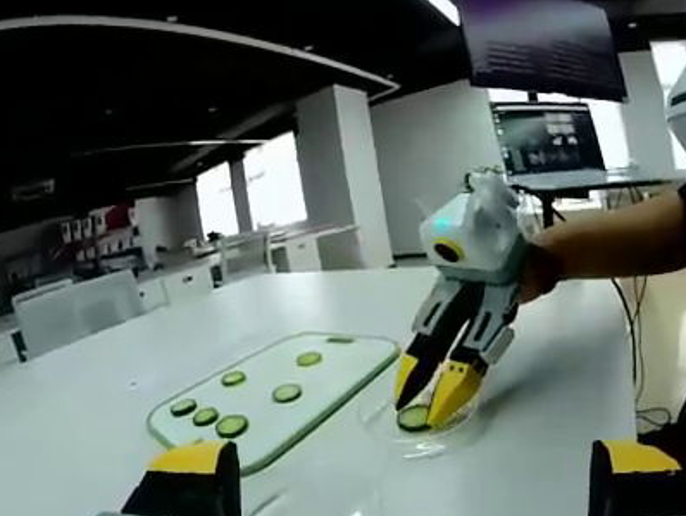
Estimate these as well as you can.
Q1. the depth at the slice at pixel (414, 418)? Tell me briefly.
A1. Somewhere near 0.27 m.

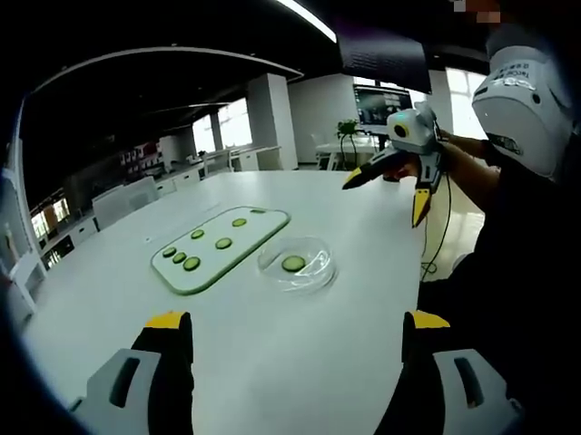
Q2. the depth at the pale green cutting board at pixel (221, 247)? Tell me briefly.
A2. Somewhere near 0.32 m.

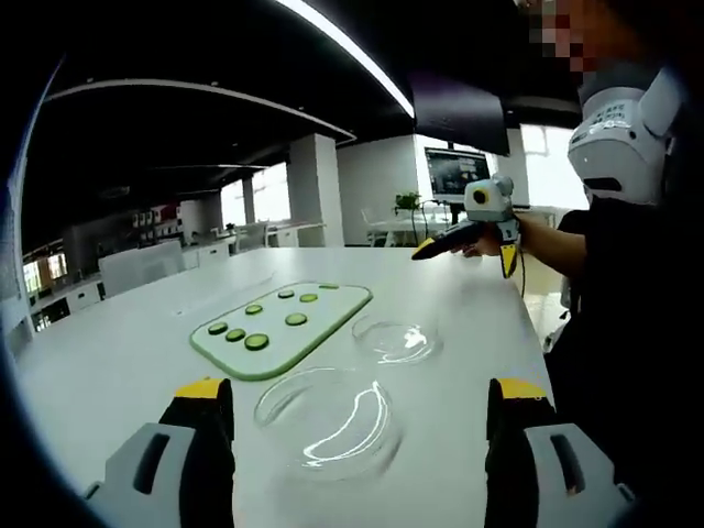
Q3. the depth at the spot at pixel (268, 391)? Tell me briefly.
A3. Somewhere near 0.19 m.

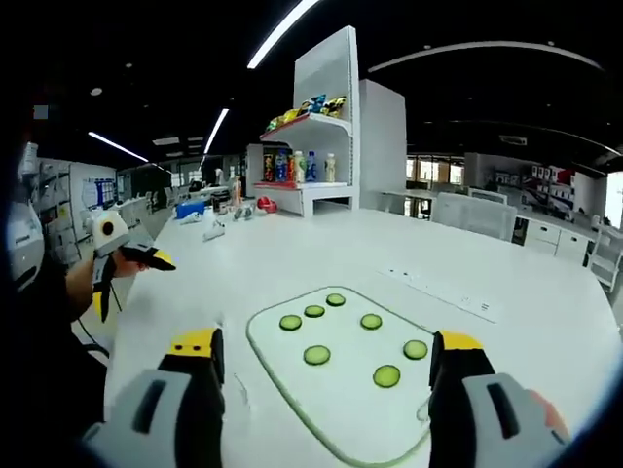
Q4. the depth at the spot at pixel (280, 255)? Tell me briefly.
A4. Somewhere near 0.56 m.

